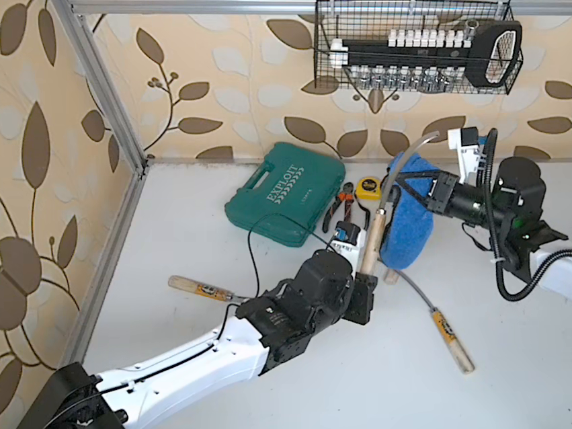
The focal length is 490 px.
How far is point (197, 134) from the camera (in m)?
1.20
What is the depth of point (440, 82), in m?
0.90
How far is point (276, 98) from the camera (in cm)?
112.5
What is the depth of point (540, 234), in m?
0.70
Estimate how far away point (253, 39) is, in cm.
101.2
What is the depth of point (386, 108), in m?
1.15
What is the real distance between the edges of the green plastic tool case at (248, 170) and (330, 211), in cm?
22.4
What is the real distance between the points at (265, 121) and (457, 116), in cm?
45.3
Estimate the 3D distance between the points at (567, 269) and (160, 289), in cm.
76.3
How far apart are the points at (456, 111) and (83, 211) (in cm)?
84.1
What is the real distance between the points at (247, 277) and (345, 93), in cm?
57.6
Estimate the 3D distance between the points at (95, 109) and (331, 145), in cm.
54.1
